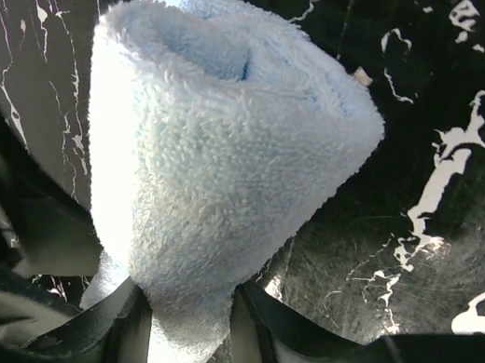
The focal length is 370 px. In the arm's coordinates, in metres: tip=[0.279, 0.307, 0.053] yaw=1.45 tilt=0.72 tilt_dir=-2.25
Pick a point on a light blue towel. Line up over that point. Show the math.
Light blue towel: pixel (228, 127)
Spot straight below the gripper: (243, 230)
Error right in the picture ≈ 0.035 m (measured in the arm's xy plane; from this camera angle, the point appears left of the landing spot)
Error up in the picture ≈ 0.071 m
Picture right, in the arm's axes = (cos(yaw), sin(yaw)) = (cos(1.45), sin(1.45)) = (0.121, 0.993)
Picture up, in the arm's axes = (-sin(yaw), cos(yaw)) = (-0.993, 0.121)
Move = error right * picture right + error up * picture up = 0.035 * (0.121, 0.993) + 0.071 * (-0.993, 0.121) = (-0.066, 0.043) m
New position = tip + move = (0.279, 0.307) + (-0.066, 0.043) = (0.213, 0.350) m
Distance to move = sqrt((-0.066)^2 + 0.043^2) = 0.079 m
Lined up to begin with (within 0.02 m)? 0.079 >= 0.02, so no
